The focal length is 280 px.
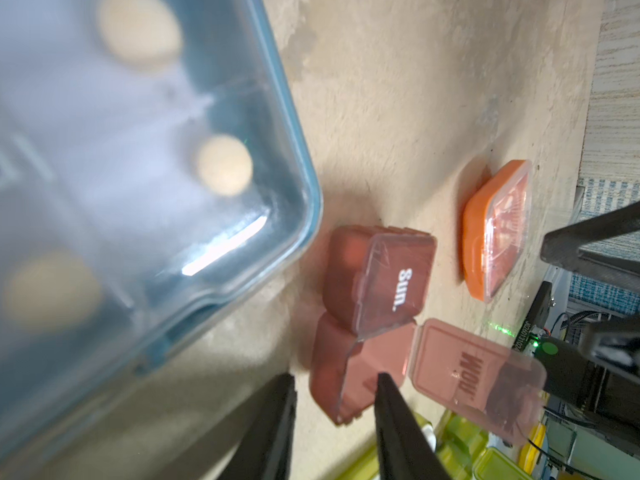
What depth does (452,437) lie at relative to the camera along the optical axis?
0.214 meters

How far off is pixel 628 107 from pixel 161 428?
0.606 m

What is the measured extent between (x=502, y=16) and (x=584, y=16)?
20.3 cm

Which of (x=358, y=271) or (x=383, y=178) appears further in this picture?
(x=383, y=178)

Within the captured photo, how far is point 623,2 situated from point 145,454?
1.933ft

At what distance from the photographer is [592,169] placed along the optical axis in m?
0.441

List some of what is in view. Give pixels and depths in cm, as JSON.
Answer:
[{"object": "Mon lid", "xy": [471, 368], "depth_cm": 9.9}, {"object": "brown translucent two-compartment pillbox", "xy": [380, 271], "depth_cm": 8.4}]

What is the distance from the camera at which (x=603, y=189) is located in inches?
17.60

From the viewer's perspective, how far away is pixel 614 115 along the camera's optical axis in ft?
1.260

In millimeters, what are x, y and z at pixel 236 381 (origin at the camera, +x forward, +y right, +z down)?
(82, -23, 37)

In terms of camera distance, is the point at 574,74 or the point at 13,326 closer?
the point at 13,326

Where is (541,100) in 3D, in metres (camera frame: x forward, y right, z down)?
(0.213, 0.181, -0.106)

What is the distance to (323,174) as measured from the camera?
86 mm

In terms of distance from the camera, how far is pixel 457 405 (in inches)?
4.07

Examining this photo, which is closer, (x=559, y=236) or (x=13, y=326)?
(x=13, y=326)

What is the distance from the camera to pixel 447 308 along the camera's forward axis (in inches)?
6.77

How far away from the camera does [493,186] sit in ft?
0.497

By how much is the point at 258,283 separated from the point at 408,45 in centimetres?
9.4
